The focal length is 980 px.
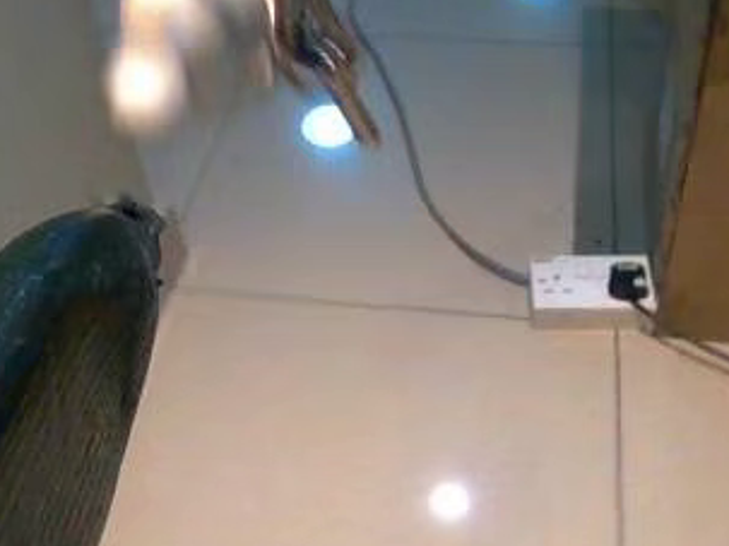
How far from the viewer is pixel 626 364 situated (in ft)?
3.16

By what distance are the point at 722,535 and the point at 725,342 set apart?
202 millimetres

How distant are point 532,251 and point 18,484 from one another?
1014 mm

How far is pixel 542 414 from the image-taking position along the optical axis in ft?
3.07

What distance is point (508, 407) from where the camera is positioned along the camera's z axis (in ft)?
3.09

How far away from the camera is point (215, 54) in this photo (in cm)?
16.7

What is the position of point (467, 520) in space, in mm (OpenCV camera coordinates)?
(92, 215, 882)

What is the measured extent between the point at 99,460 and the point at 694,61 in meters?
0.83

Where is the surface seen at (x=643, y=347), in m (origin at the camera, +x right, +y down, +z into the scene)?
(0.278, 0.074, 0.976)

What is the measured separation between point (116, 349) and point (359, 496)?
834mm

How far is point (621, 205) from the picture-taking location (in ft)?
3.60

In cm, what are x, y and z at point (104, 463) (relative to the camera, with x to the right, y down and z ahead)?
(-2.3, 1.6, 8.9)

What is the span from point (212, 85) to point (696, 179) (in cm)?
77.9

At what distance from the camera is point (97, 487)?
0.09 m

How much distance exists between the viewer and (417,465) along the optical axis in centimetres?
91.5

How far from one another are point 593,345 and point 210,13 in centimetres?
86.3

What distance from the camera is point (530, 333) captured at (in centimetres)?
99.4

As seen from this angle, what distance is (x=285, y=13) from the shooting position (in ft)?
0.56
